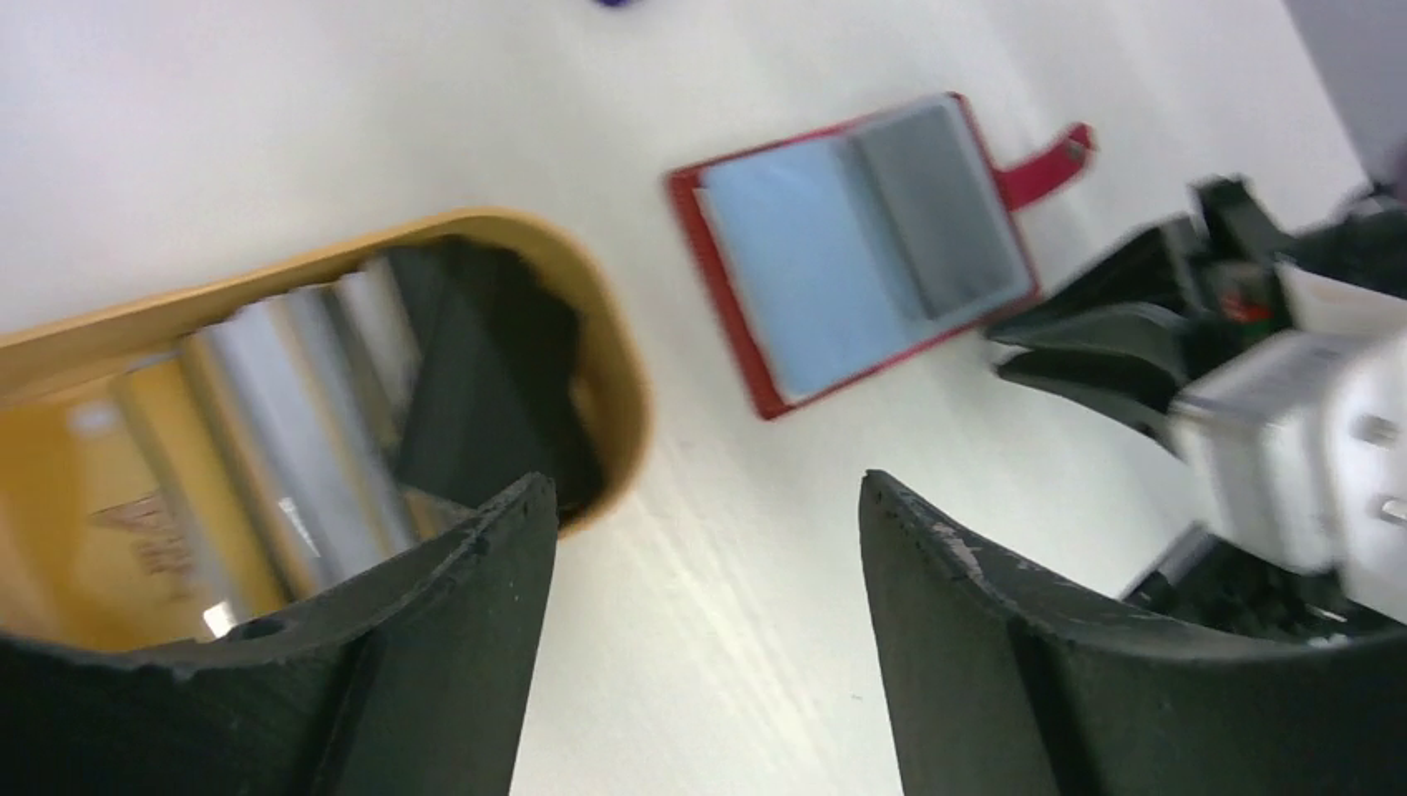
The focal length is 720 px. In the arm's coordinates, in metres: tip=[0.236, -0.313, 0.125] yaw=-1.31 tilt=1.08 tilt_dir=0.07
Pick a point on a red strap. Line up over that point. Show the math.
Red strap: at (1052, 166)
Spot straight below the gripper: (628, 498)
Offset right in the picture ≈ 0.196 m
Offset up in the picture ≈ 0.149 m
Picture right, in the arm's axes = (cos(yaw), sin(yaw)) = (cos(-1.31), sin(-1.31)) = (0.258, -0.966)
Picture up, in the arm's axes = (-sin(yaw), cos(yaw)) = (0.966, 0.258)
Move = offset right × picture right + offset up × picture up = 0.196 × (0.258, -0.966) + 0.149 × (0.966, 0.258) = (0.195, -0.151) m
Target = tip + move = (0.236, -0.313) + (0.195, -0.151) = (0.431, -0.464) m
Distance to move = √(0.195² + (-0.151)²) = 0.247 m
Lined up before the move (within 0.02 m)? 0.247 ≥ 0.02, so no
